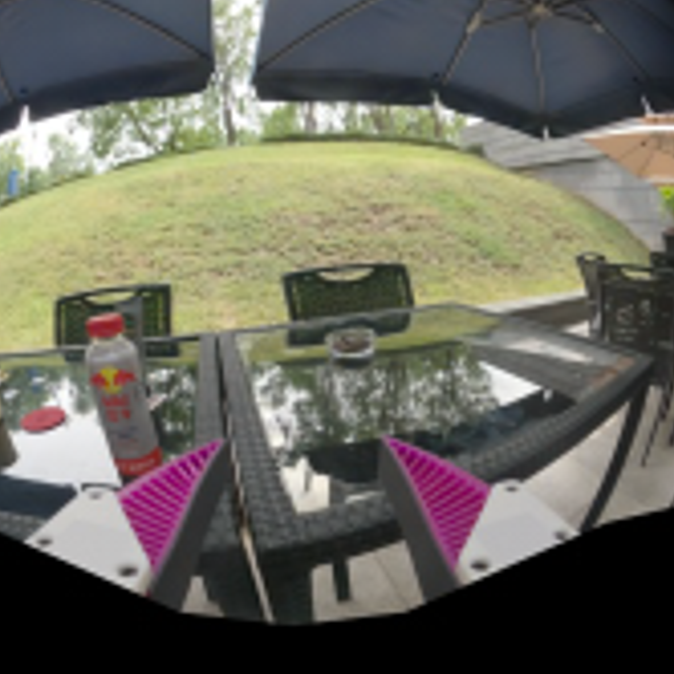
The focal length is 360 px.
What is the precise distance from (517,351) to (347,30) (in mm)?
1843

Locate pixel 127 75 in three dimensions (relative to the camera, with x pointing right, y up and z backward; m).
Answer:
(-1.119, 1.439, -1.293)

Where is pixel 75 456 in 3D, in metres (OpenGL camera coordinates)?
(-0.327, -0.166, -0.344)

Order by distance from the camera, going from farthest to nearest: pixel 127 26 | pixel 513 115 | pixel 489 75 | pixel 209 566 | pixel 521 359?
pixel 513 115 > pixel 489 75 > pixel 127 26 > pixel 521 359 > pixel 209 566

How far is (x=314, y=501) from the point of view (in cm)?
31.4

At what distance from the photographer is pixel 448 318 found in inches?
39.83

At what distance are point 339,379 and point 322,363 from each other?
99mm

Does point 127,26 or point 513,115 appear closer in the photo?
point 127,26

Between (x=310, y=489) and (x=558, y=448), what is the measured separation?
298 millimetres

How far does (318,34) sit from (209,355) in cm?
179.1

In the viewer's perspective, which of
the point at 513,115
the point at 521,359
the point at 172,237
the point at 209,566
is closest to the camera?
the point at 209,566

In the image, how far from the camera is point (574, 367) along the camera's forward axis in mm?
556

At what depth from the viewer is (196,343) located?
88.3cm

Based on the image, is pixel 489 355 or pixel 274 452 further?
pixel 489 355

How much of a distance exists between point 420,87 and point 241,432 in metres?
2.448

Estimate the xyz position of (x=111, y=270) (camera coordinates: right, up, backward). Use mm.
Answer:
(-2341, 667, -3131)

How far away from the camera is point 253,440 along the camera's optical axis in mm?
412

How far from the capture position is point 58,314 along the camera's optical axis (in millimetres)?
1009

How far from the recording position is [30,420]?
0.412m

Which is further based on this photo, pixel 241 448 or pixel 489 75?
pixel 489 75

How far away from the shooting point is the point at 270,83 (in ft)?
5.406

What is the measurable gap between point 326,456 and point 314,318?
819 millimetres

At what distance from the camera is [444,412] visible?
1.563ft
